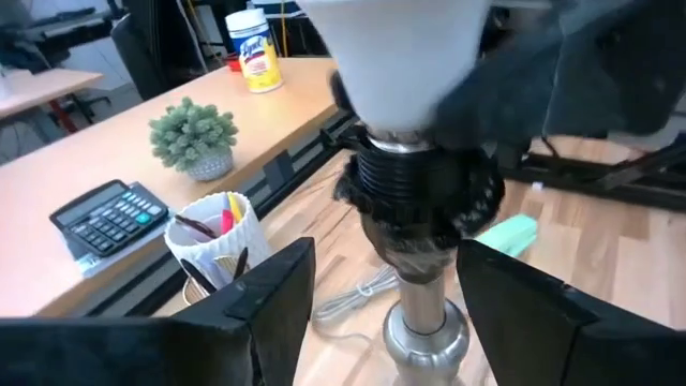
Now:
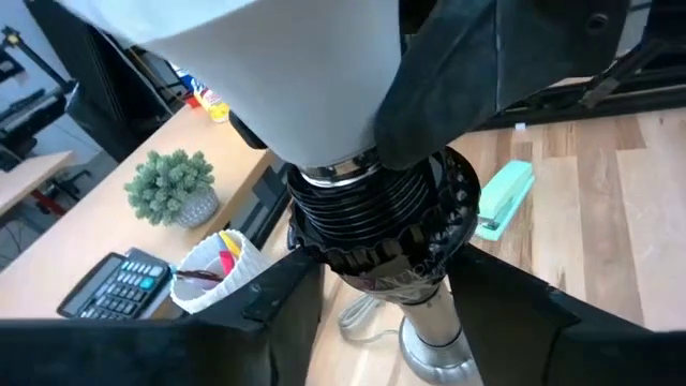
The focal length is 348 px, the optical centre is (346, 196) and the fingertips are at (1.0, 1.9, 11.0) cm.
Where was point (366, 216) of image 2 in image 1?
[409, 183]
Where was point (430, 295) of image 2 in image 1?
[434, 277]
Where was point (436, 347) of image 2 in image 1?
[417, 334]
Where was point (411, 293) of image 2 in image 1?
[422, 264]
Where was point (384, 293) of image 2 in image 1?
[399, 256]
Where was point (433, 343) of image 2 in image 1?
[416, 330]
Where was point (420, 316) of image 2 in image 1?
[415, 298]
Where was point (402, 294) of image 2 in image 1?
[415, 263]
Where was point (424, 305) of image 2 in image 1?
[424, 286]
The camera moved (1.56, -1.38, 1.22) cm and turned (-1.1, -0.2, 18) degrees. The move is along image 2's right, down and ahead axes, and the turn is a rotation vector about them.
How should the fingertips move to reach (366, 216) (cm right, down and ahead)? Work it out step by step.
Match in image 1: (409, 183)
Lens distortion: small
With the camera's turn undone = (409, 183) rotated by (1.1, 0.2, -18) degrees = (402, 157)
Disparity in y = 157 − 216 = -59 px
Pixels from centre = 157 − 196 = -39 px
Depth = (focal length × move down − pixels from centre × move ahead) ÷ disparity = (348 × (-1.38) − (-39) × 1.22) ÷ (-59) = (-480.24 − (-47.58)) ÷ (-59) = -432.66 ÷ (-59) = 7.3 cm
Right of the camera = (x − centre x) × depth ÷ focal length = (366 − 346) × 7.3 ÷ 348 = 0.4 cm
Down from the camera = (y − centre y) × depth ÷ focal length = (216 − 196) × 7.3 ÷ 348 = 0.4 cm
Offset = (right, down, depth) − fingertips = (0.4, 0.4, 7.3) − (1.0, 1.9, 11.0) = (-0.6, -1.5, -3.7) cm
Between the fingers? no
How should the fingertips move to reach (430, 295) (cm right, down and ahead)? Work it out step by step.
Match in image 1: (434, 277)
Lens distortion: small
With the camera's turn undone = (434, 277) rotated by (1.1, 0.2, -18) degrees = (455, 239)
Disparity in y = 239 − 295 = -56 px
Pixels from centre = 239 − 196 = 43 px
Depth = (focal length × move down − pixels from centre × move ahead) ÷ disparity = (348 × (-1.38) − 43 × 1.22) ÷ (-56) = (-480.24 − 52.46) ÷ (-56) = -532.7 ÷ (-56) = 9.5 cm
Right of the camera = (x − centre x) × depth ÷ focal length = (430 − 346) × 9.5 ÷ 348 = 2.3 cm
Down from the camera = (y − centre y) × depth ÷ focal length = (295 − 196) × 9.5 ÷ 348 = 2.7 cm
Offset = (right, down, depth) − fingertips = (2.3, 2.7, 9.5) − (1.0, 1.9, 11.0) = (1.3, 0.8, -1.5) cm
Between the fingers? yes
